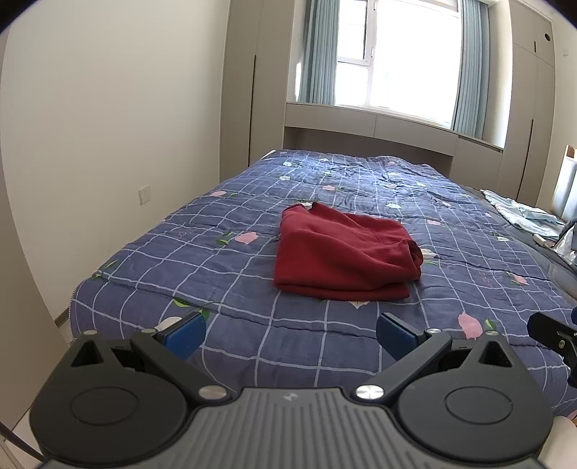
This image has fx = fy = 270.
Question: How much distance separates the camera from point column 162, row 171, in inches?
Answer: Approx. 57.1 inches

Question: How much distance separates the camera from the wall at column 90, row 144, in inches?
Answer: Approx. 34.5 inches

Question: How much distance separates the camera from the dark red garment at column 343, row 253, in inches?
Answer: Approx. 14.8 inches

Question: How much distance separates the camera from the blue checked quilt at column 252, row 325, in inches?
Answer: Approx. 12.2 inches

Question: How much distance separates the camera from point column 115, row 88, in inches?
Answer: Approx. 35.3 inches

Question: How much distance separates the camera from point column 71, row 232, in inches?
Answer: Approx. 34.6 inches

